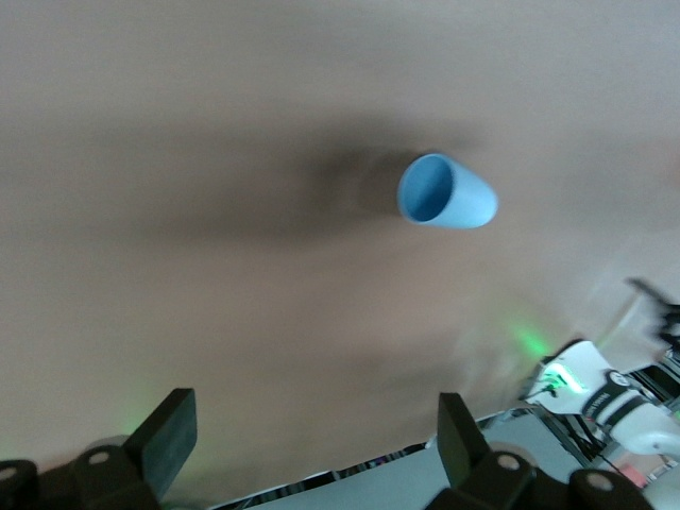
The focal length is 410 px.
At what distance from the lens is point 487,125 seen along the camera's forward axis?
0.491 m

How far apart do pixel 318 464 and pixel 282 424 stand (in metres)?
0.199

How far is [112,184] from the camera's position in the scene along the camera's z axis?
13.98 inches

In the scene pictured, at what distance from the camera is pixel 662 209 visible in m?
0.791

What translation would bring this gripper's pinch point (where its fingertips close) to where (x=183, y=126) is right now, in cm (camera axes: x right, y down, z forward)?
(-12.7, -17.6, 18.8)

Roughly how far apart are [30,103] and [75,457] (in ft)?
1.470

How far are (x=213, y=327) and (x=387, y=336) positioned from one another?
0.280m

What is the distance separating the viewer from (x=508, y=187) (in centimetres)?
57.1

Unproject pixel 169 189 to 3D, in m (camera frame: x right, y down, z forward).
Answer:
(-0.160, -0.065, 0.379)

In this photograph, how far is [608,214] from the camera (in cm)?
71.7

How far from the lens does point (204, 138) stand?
0.365 m

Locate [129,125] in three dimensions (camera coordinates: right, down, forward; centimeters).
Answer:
(-17.5, -11.0, 33.5)

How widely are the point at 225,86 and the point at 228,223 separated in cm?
13.5

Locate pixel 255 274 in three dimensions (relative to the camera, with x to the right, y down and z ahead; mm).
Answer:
(-101, 17, 477)

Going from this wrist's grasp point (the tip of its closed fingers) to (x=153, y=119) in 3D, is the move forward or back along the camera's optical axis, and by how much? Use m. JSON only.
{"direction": "forward", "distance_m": 0.175}

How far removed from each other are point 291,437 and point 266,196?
1.545 feet

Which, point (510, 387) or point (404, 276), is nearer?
point (404, 276)

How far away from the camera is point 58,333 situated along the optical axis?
0.416 metres

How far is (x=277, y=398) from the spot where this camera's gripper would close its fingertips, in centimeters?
49.8

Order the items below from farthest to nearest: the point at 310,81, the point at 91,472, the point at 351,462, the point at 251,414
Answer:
the point at 351,462
the point at 251,414
the point at 310,81
the point at 91,472

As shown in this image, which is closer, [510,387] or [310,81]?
[310,81]

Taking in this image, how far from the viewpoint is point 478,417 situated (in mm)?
1015

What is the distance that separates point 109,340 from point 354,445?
550 millimetres

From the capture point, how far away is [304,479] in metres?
0.823

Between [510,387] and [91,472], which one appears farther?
[510,387]

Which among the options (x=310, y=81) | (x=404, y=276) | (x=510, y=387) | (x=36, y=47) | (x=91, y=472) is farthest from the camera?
(x=510, y=387)

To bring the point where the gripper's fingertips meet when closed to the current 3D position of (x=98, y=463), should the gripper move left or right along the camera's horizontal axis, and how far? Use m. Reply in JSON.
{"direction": "left", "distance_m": 0.052}
